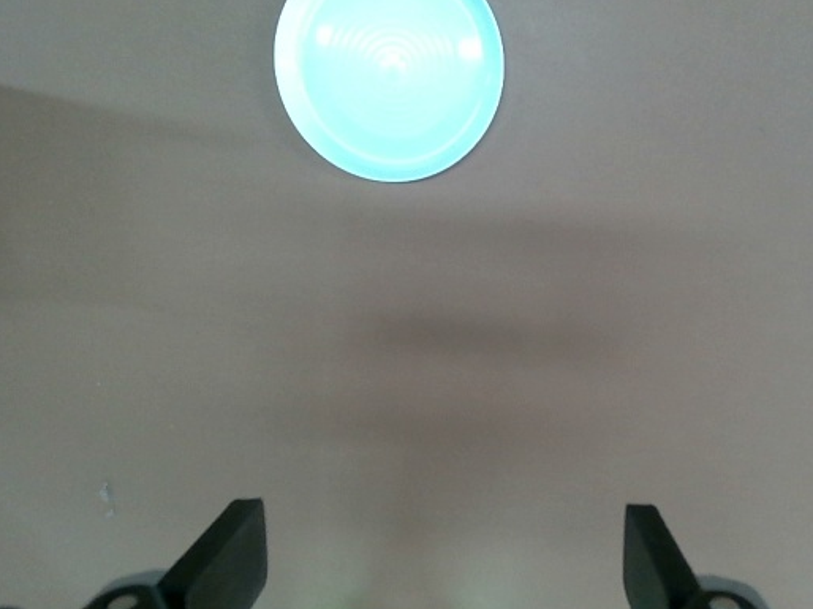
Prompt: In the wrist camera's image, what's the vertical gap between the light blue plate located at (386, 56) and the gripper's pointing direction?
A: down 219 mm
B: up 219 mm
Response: B

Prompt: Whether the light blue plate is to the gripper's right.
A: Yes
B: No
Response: B

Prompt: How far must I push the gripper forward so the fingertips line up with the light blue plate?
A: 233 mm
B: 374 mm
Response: B

